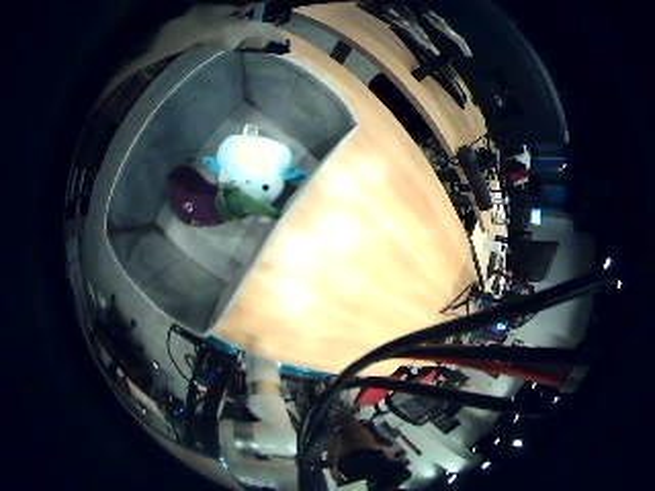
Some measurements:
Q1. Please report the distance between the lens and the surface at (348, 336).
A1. 38.3 centimeters

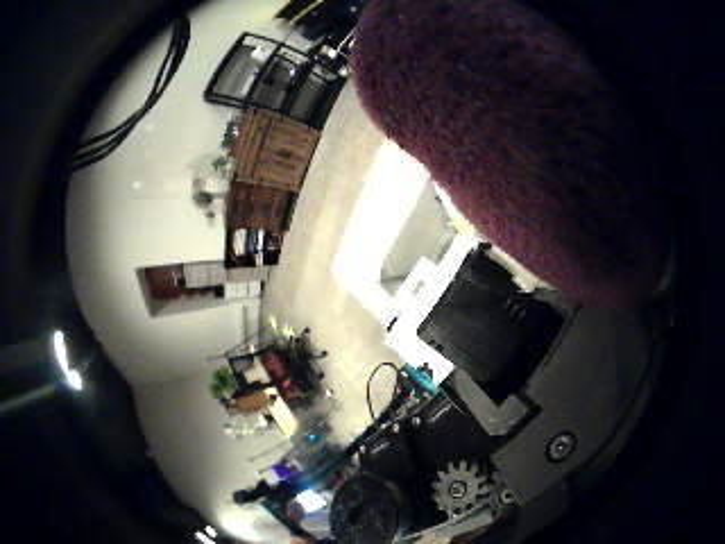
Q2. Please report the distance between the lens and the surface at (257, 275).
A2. 250.5 centimeters

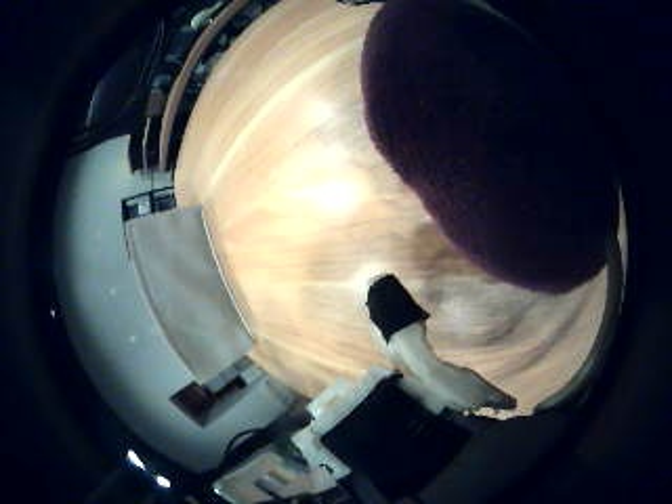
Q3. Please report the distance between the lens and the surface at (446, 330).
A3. 8.0 centimeters

